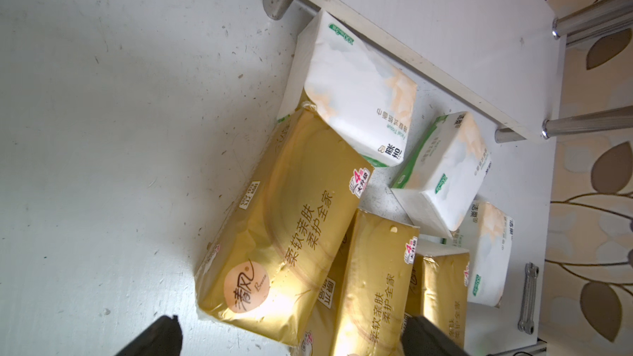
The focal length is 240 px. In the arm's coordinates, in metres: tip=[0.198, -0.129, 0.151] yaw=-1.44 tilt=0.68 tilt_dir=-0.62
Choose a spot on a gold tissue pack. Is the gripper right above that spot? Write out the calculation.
Gold tissue pack: at (264, 267)
Where the gripper would land: (242, 276)
Offset right in the picture ≈ 0.015 m
Offset up in the picture ≈ 0.004 m
Picture right, in the arm's axes = (cos(yaw), sin(yaw)) = (cos(-1.44), sin(-1.44)) = (0.130, -0.991)
Picture up, in the arm's axes = (-sin(yaw), cos(yaw)) = (0.991, 0.130)
Move = offset right * picture right + offset up * picture up = 0.015 * (0.130, -0.991) + 0.004 * (0.991, 0.130) = (0.006, -0.014) m
Target = tip + move = (0.198, -0.129) + (0.006, -0.014) = (0.204, -0.143) m
Distance to move = sqrt(0.006^2 + (-0.014)^2) = 0.015 m
Lined up (within 0.02 m)? 0.015 < 0.02, so yes
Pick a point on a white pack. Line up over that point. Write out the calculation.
White pack: at (439, 182)
Where the gripper would land: (242, 276)
Offset right in the picture ≈ 0.239 m
Offset up in the picture ≈ 0.064 m
Picture right, in the arm's axes = (cos(yaw), sin(yaw)) = (cos(-1.44), sin(-1.44)) = (0.130, -0.991)
Picture up, in the arm's axes = (-sin(yaw), cos(yaw)) = (0.991, 0.130)
Move = offset right * picture right + offset up * picture up = 0.239 * (0.130, -0.991) + 0.064 * (0.991, 0.130) = (0.094, -0.229) m
Target = tip + move = (0.198, -0.129) + (0.094, -0.229) = (0.292, -0.358) m
Distance to move = sqrt(0.094^2 + (-0.229)^2) = 0.248 m
Lined up already (within 0.02 m)? 0.248 >= 0.02, so no
